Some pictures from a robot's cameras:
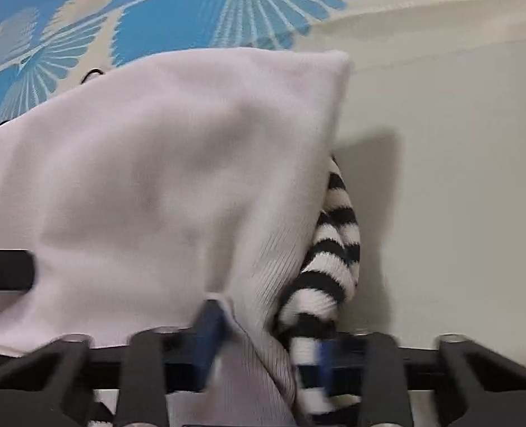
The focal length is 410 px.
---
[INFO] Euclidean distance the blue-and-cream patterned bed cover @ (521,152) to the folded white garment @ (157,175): 17.6cm.
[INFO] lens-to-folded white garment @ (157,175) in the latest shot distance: 14.9cm.
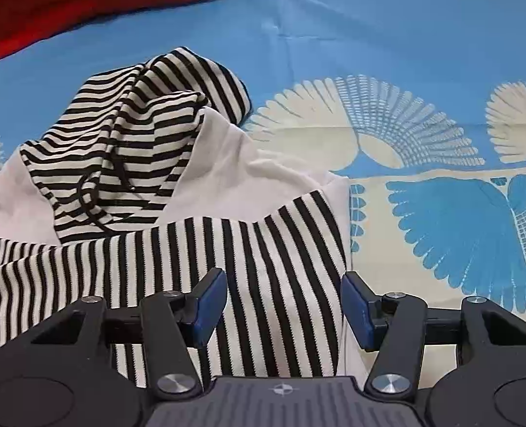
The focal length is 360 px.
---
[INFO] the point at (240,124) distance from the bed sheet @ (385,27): 30.1cm.
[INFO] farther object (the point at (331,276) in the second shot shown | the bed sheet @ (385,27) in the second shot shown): The bed sheet @ (385,27) in the second shot shown.
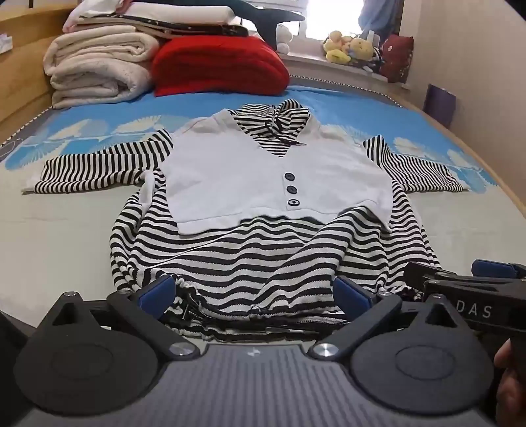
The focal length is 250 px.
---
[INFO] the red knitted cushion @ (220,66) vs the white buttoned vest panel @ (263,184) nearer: The white buttoned vest panel.
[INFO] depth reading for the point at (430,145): 75.1cm.
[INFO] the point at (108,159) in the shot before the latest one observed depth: 34.7cm.
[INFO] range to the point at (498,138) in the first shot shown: 19.4cm.
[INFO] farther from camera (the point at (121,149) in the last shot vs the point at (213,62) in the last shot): The point at (213,62) in the last shot.
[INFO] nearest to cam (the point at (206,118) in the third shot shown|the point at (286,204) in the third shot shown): The point at (286,204) in the third shot shown.
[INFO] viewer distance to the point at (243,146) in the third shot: 55.3cm.
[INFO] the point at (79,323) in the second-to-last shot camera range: 8.2cm.
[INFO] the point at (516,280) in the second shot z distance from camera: 26.7cm.
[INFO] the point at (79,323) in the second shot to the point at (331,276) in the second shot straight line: 22.9cm.
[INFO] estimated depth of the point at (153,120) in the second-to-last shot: 36.6cm.
